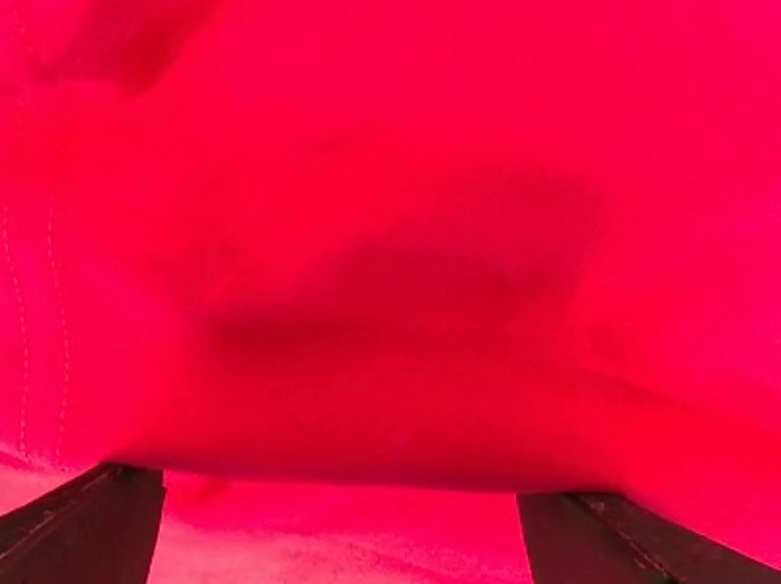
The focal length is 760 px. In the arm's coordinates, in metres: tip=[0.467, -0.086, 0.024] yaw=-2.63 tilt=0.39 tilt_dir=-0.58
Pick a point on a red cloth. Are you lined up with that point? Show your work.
Red cloth: pixel (466, 193)
Where the gripper would land: (335, 461)
Offset right in the picture: about 0.023 m
Offset up in the picture: about 0.056 m
Picture right, in the arm's axes = (cos(yaw), sin(yaw)) = (cos(-2.63), sin(-2.63)) = (-0.872, -0.490)
Picture up, in the arm's axes = (-sin(yaw), cos(yaw)) = (0.490, -0.872)
Move = offset right * picture right + offset up * picture up = 0.023 * (-0.872, -0.490) + 0.056 * (0.490, -0.872) = (0.007, -0.060) m
Goal = tip + move = (0.467, -0.086) + (0.007, -0.060) = (0.474, -0.146) m
Length of the move = sqrt(0.007^2 + (-0.060)^2) = 0.060 m
Lined up (within 0.02 m)? 0.060 >= 0.02, so no
